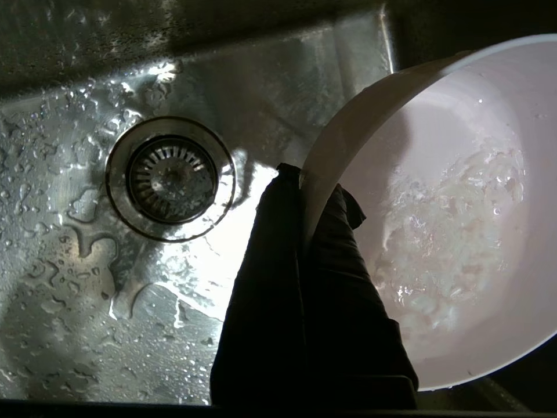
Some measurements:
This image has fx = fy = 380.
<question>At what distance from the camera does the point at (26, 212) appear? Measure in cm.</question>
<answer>Its depth is about 33.4 cm.</answer>
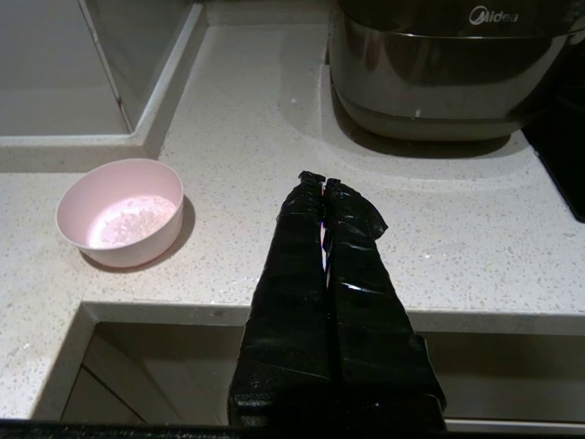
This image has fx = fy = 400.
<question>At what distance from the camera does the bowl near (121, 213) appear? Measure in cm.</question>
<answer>Its depth is about 42.5 cm.</answer>
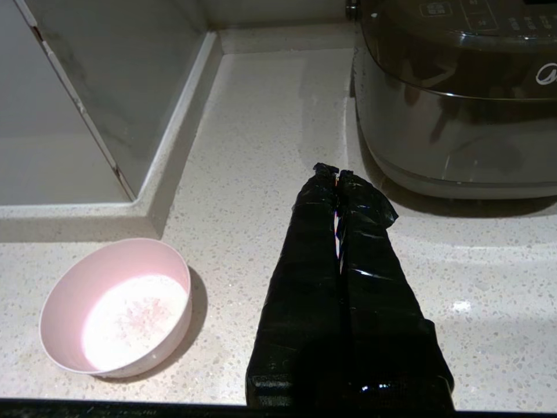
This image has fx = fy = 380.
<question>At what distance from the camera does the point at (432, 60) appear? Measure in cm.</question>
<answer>Its depth is about 26.8 cm.</answer>
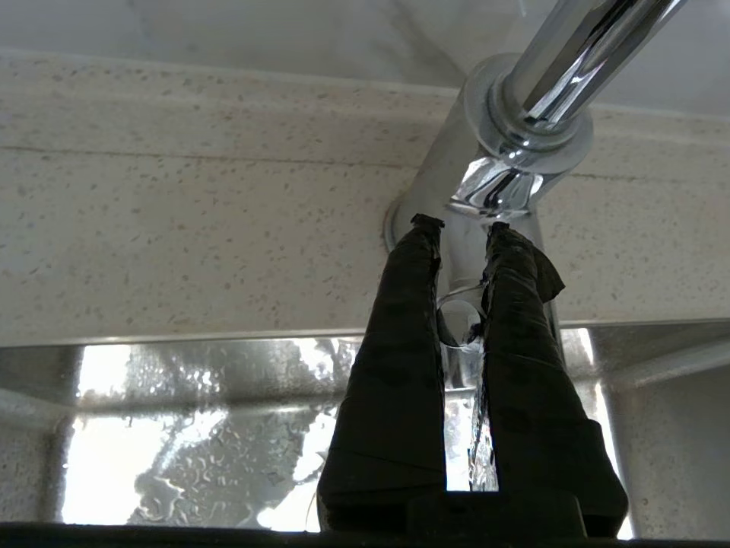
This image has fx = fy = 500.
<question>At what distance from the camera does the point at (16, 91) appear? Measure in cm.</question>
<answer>Its depth is about 22.7 cm.</answer>
